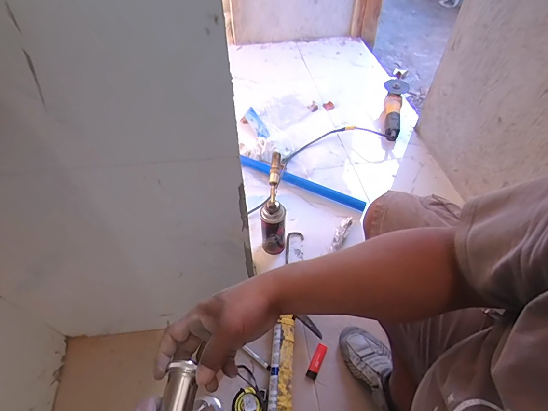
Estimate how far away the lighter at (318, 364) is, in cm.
75.5
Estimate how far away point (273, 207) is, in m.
0.847
